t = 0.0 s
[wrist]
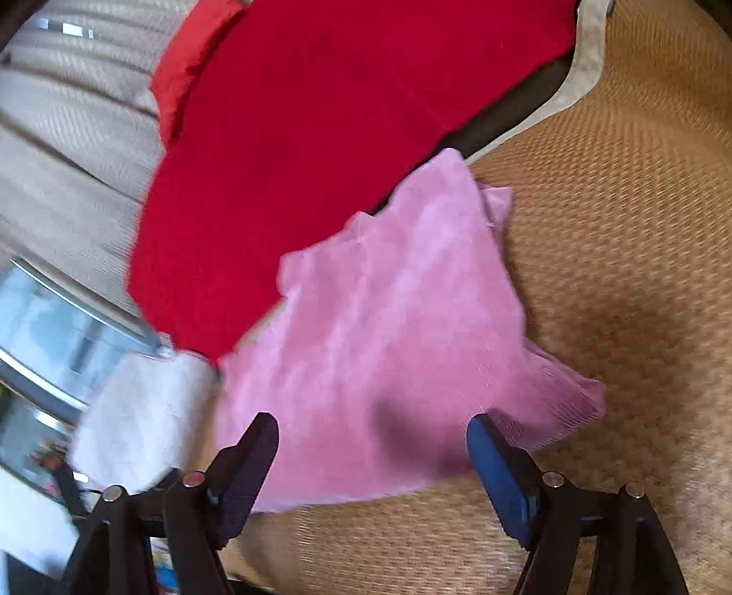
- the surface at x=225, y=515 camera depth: 6.1 cm
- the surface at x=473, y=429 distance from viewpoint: 10.1 cm
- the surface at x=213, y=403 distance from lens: 66.9 cm
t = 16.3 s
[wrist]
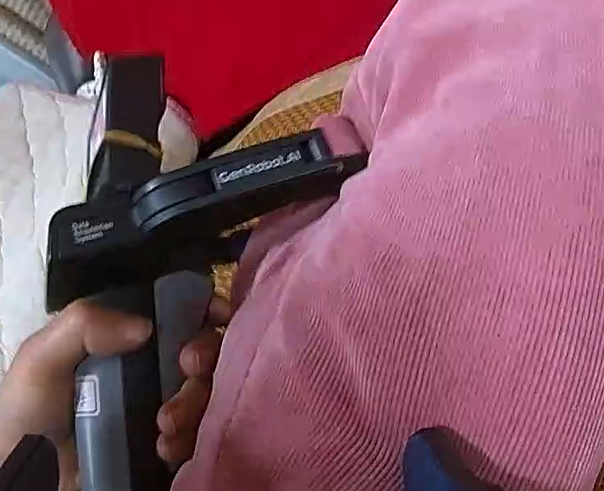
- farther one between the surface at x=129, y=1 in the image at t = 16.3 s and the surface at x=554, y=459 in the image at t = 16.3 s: The surface at x=129, y=1 in the image at t = 16.3 s
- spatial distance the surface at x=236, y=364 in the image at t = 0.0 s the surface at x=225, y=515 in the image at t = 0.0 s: 37.2 cm
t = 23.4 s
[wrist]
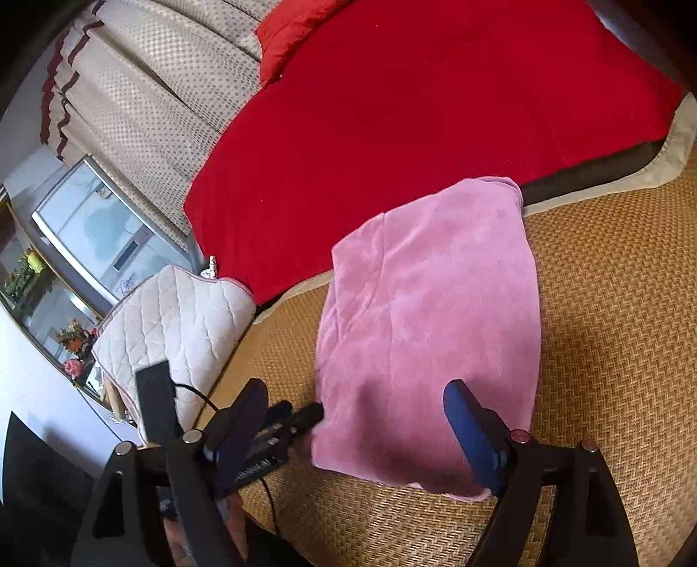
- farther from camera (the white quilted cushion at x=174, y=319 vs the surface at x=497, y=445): The white quilted cushion at x=174, y=319
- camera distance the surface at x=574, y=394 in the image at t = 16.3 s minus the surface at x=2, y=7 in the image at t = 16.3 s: -94.0 cm
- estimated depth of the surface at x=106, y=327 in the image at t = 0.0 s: 112.0 cm
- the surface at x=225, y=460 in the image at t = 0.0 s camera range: 7.8 cm
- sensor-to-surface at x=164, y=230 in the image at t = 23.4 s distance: 109.7 cm
